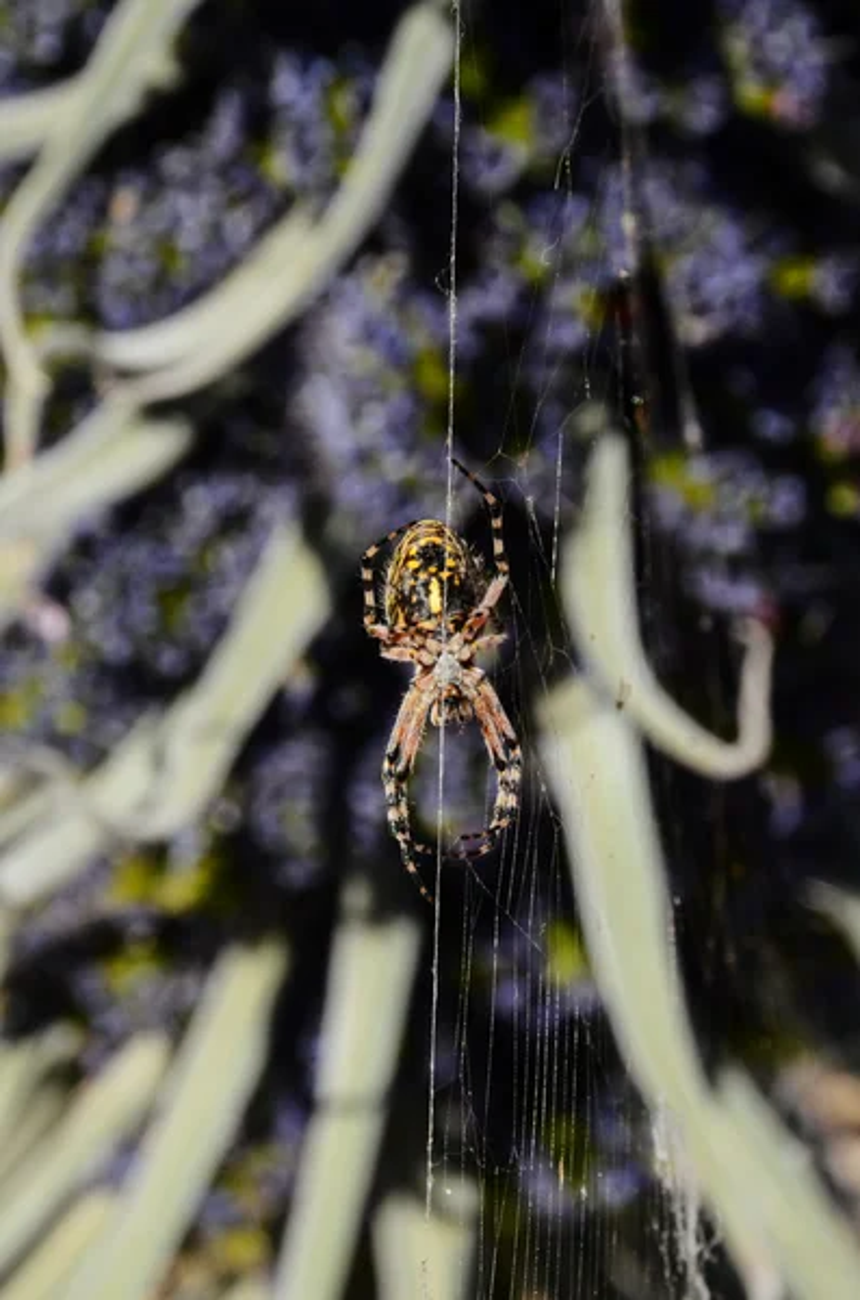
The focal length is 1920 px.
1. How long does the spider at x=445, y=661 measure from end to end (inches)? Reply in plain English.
The longest visible dimension of the spider at x=445, y=661 is 1.5in.
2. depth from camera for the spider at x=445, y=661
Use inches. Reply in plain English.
The spider at x=445, y=661 sits 6.5in from the camera.
